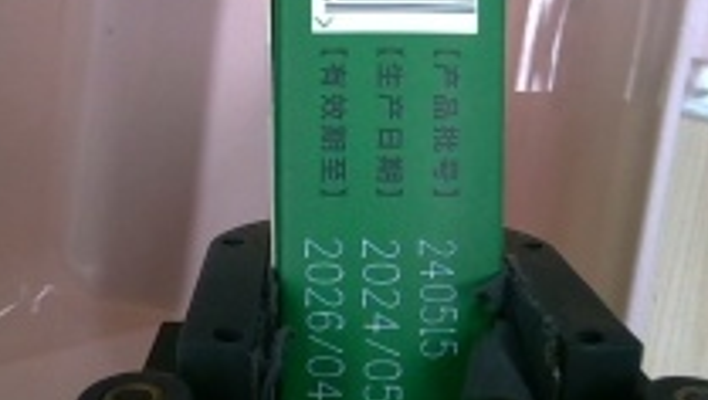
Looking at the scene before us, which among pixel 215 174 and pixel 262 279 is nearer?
pixel 262 279

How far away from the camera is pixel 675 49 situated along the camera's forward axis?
0.131 m

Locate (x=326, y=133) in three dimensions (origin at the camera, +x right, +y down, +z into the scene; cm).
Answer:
(-0.3, -0.8, 8.9)

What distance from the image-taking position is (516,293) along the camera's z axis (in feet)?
0.296

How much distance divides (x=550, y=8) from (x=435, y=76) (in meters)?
0.181

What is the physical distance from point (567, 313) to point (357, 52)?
0.039 meters

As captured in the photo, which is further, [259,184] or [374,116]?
[259,184]

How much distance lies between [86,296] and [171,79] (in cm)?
8.2

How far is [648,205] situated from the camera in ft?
0.434

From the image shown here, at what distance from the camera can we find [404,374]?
90 mm

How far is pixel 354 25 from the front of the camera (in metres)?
0.089

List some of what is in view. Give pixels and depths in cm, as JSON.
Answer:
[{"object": "box", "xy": [15, 127], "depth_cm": 21.8}, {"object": "carton", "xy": [391, 218], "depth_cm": 9.0}]

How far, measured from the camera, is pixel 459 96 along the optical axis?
0.089 m

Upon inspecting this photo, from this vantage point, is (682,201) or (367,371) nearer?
(367,371)

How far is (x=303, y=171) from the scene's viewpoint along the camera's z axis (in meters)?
0.089

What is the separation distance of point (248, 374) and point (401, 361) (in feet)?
0.074

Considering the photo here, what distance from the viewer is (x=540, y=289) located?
89 mm

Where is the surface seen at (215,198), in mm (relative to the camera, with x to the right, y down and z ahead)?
(-49, 0, 256)
